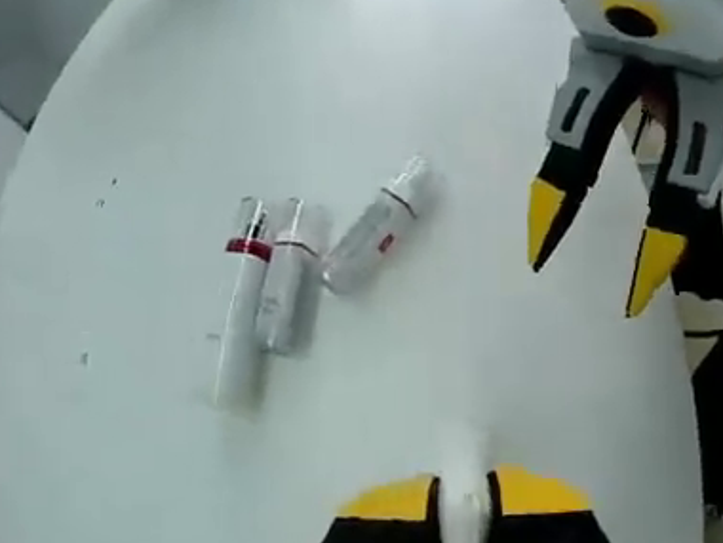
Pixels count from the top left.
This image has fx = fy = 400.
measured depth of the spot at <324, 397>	28.5 cm
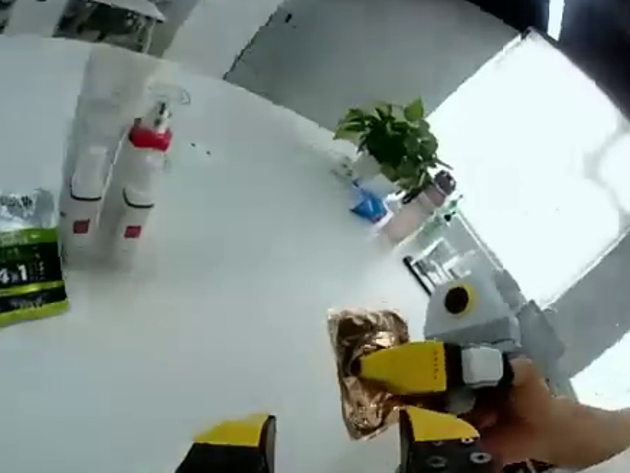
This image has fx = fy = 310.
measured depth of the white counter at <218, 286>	33.1 cm
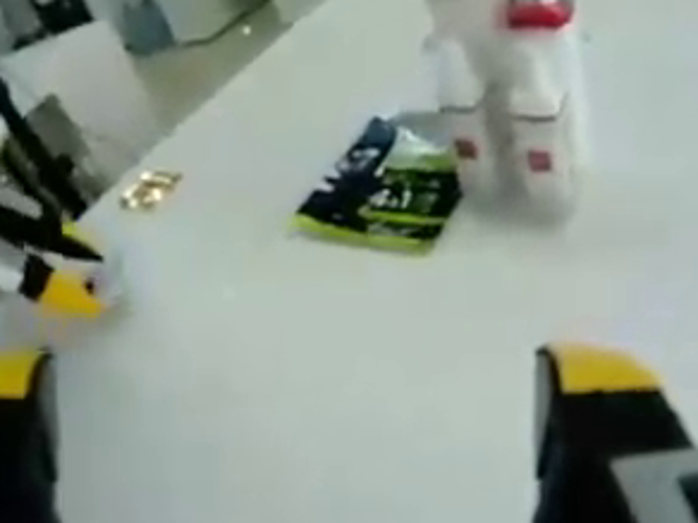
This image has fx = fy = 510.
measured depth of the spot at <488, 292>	28.4 cm
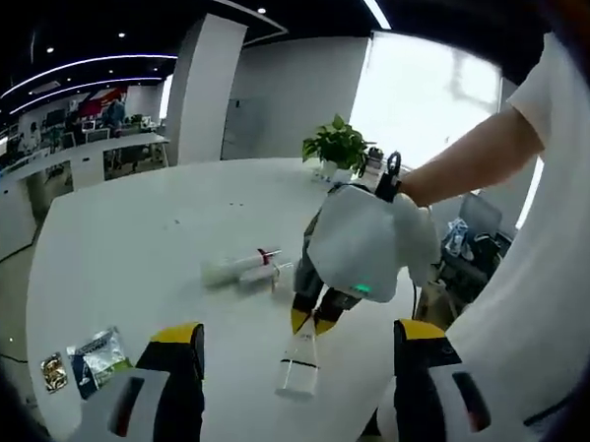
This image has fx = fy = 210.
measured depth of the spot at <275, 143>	297.0 cm
